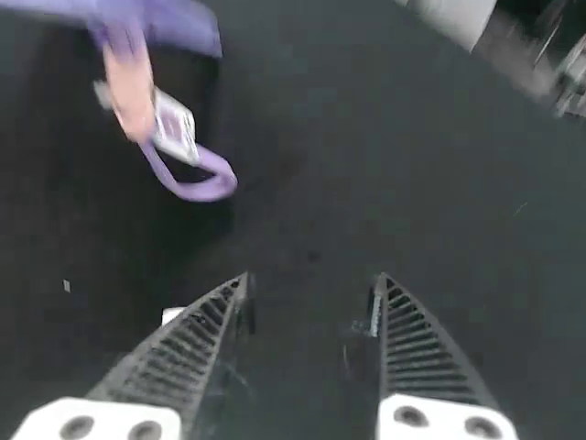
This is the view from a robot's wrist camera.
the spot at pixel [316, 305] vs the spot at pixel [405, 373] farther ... spot at pixel [316, 305]
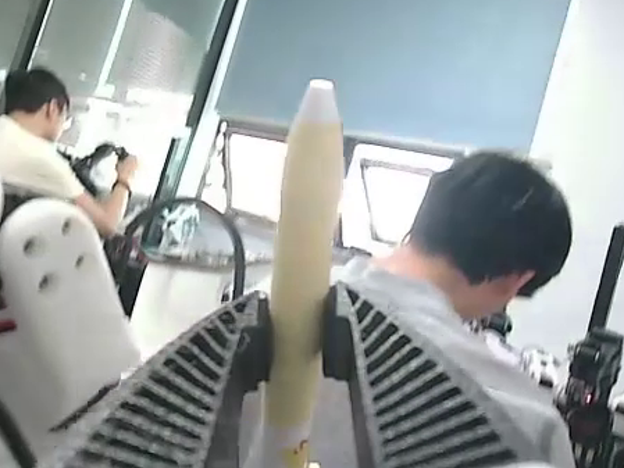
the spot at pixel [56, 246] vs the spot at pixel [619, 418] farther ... spot at pixel [619, 418]
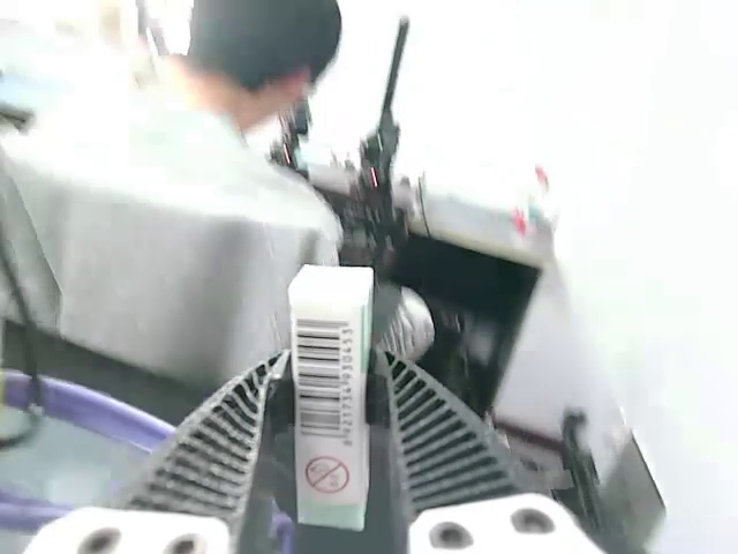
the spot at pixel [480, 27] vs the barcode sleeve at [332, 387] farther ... spot at pixel [480, 27]
